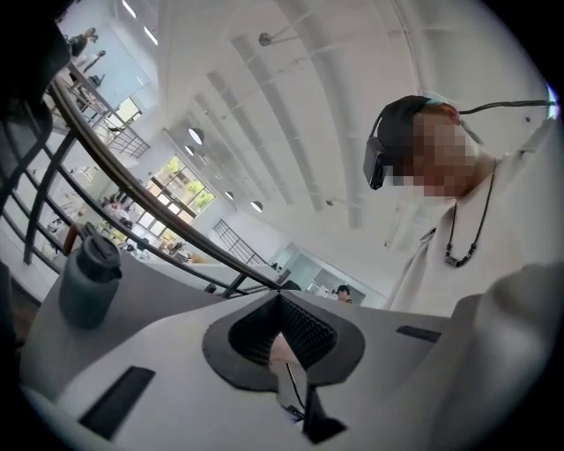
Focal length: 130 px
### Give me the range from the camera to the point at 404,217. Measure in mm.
1694 millimetres

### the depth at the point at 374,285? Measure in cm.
278.7 centimetres

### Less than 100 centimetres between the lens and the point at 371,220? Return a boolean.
False

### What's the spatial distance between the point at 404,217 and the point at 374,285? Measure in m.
2.021 metres

